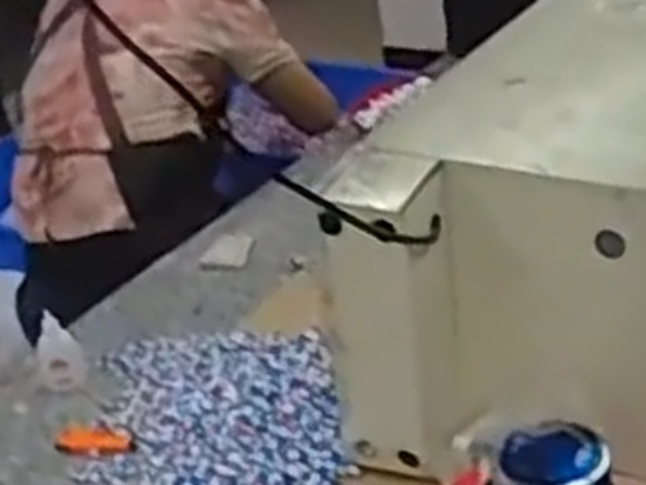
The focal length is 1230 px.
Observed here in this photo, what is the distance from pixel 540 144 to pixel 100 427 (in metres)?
0.552

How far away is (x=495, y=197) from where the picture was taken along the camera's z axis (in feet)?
3.243

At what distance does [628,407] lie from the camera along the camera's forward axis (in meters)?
1.033

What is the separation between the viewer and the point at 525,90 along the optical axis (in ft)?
3.541

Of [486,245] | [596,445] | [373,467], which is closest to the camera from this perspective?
[596,445]

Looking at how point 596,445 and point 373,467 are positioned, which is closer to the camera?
point 596,445

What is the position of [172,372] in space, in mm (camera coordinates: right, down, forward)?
(-155, 135, 1292)

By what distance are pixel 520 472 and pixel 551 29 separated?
0.709 m

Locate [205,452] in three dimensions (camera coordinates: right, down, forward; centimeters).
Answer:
(-10.8, 19.5, 115.1)

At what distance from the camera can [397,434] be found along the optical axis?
3.570 feet

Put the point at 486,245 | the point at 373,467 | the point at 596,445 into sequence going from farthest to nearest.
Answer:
1. the point at 373,467
2. the point at 486,245
3. the point at 596,445

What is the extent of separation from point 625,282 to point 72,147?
1059mm

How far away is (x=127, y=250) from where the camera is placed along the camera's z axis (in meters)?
1.880

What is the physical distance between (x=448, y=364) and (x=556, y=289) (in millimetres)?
124

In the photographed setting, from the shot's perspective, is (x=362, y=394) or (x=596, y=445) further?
(x=362, y=394)

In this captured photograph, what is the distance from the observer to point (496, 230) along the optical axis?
99.8 centimetres

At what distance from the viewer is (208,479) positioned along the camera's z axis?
1.136 m

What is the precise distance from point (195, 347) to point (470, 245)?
431 mm

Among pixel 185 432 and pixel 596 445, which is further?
pixel 185 432

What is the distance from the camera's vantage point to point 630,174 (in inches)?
38.16

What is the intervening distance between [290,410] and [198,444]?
0.091 m

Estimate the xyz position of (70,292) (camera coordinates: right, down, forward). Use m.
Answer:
(-0.375, 0.077, 1.894)

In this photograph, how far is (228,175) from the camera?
6.250 ft
